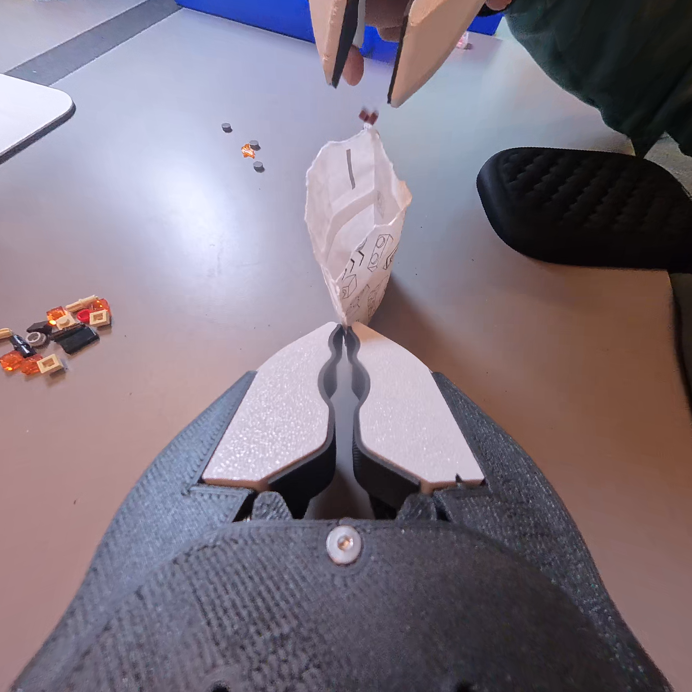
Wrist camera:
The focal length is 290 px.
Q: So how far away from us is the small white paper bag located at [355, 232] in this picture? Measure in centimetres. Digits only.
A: 11.6
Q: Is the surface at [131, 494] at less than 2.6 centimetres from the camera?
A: no
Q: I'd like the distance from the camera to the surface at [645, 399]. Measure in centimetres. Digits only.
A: 17.6
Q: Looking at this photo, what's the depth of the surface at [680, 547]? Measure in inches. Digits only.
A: 5.5
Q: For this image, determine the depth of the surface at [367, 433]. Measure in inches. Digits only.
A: 2.9
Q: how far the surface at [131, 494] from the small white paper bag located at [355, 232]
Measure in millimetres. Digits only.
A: 106
